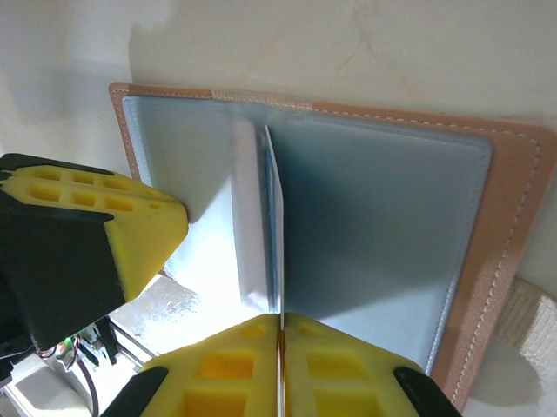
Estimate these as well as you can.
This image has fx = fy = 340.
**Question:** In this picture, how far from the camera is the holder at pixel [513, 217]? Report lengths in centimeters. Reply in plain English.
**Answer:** 8.2 cm, roughly.

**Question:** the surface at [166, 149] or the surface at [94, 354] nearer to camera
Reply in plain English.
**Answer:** the surface at [166, 149]

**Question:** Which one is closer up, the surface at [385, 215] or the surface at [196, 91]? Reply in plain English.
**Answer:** The nearer one is the surface at [385, 215].

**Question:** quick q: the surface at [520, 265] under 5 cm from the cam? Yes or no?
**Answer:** no

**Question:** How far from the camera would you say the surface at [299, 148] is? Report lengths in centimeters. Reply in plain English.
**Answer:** Roughly 10.8 cm.

